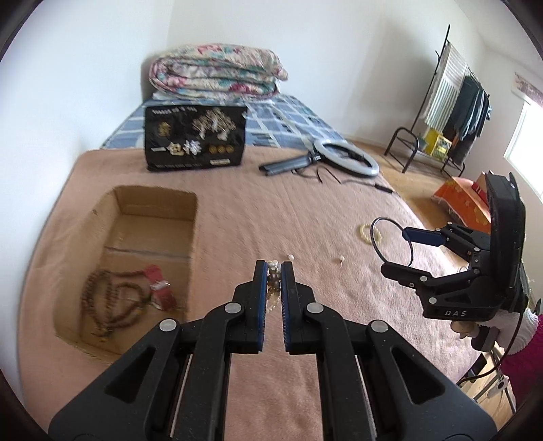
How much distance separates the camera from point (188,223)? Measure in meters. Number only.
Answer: 0.340
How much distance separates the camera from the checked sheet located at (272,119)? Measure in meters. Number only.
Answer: 0.886
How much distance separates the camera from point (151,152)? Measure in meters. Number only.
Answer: 0.389
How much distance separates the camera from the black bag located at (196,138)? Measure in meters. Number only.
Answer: 0.424
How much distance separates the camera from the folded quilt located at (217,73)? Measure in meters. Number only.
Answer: 0.882
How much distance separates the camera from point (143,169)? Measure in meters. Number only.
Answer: 0.421
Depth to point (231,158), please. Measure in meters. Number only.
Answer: 0.485
